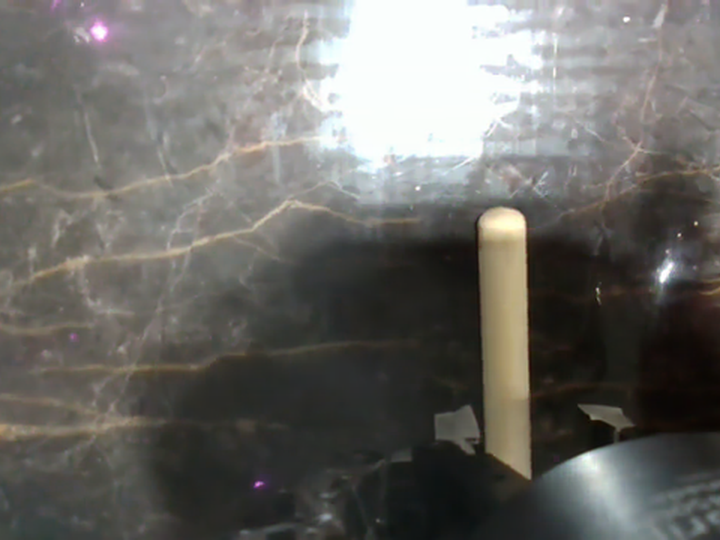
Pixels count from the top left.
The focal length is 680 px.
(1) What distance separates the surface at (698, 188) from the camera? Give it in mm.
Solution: 200mm.
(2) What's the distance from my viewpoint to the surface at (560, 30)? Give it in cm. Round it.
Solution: 19cm.
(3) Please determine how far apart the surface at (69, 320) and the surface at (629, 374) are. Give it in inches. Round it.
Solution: 7in.
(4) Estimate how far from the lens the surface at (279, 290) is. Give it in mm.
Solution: 214mm.
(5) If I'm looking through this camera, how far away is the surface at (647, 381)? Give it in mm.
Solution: 214mm.
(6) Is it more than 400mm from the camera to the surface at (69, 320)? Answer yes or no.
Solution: No.
